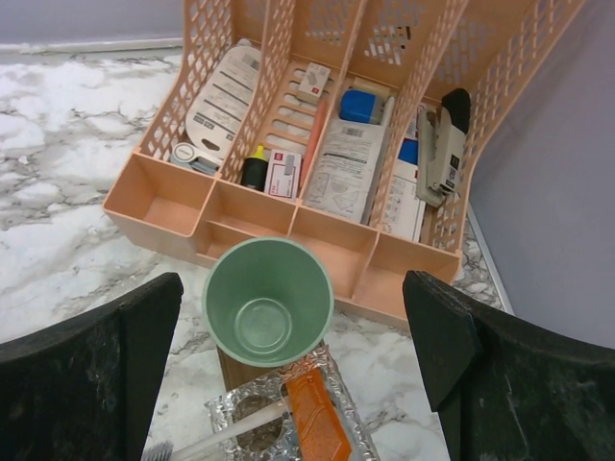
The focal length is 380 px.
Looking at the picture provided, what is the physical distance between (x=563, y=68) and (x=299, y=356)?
37.6cm

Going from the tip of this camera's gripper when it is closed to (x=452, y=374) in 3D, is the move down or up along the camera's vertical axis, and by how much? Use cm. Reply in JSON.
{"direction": "down", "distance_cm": 2.1}

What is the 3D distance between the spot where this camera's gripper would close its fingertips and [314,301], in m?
0.150

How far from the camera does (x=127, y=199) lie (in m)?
0.366

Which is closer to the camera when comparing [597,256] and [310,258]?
[310,258]

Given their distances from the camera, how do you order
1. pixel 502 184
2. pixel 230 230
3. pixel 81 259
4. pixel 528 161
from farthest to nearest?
1. pixel 502 184
2. pixel 528 161
3. pixel 81 259
4. pixel 230 230

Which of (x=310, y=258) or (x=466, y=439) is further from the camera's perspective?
(x=310, y=258)

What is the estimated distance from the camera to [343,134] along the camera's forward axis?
47.8 centimetres

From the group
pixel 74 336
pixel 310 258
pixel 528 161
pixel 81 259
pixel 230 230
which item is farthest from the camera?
pixel 528 161

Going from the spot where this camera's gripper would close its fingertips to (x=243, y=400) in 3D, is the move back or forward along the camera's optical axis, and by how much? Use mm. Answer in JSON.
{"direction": "forward", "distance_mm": 121}

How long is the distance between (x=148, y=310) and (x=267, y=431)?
0.194 metres

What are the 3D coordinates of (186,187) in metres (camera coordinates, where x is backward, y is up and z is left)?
(-0.383, 0.045, 0.124)

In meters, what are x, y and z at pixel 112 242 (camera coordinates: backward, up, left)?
(-0.404, -0.011, 0.211)

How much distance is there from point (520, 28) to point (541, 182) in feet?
0.535

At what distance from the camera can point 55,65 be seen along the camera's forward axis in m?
0.479

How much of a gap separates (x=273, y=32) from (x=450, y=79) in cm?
23.7

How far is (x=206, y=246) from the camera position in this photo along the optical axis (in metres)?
0.389

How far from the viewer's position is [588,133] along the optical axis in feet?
1.163

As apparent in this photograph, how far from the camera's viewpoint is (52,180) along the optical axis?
42.1 cm

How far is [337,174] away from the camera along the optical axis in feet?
1.489

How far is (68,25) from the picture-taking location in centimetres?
48.5

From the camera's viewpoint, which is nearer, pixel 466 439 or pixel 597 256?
pixel 466 439

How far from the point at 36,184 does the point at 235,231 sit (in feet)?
0.800

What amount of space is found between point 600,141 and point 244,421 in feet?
1.281

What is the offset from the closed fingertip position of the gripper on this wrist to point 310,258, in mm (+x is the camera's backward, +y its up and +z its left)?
(-119, 0, -8)

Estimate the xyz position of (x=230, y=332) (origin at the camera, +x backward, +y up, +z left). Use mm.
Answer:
(-340, -91, 71)

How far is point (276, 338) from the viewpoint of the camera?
366 mm
